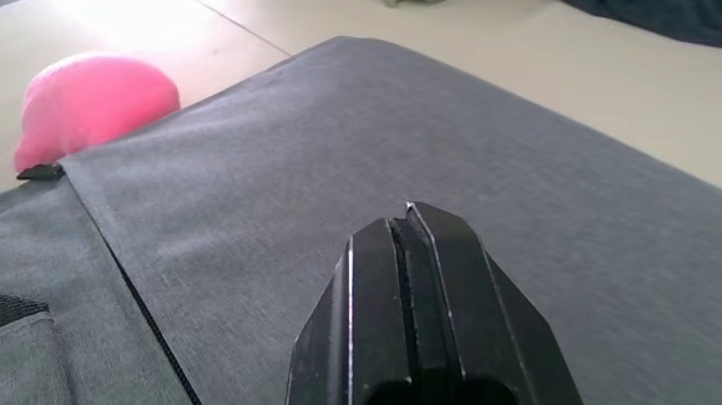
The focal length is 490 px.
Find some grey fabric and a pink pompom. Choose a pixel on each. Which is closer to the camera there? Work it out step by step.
Grey fabric: pixel (227, 206), depth ≈ 19.4 cm
Pink pompom: pixel (91, 99), depth ≈ 28.8 cm
Depths: 19.4 < 28.8
Closer to the camera: grey fabric
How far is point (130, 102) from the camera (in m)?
0.29
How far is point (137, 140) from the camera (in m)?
0.25
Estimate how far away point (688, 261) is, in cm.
16.0
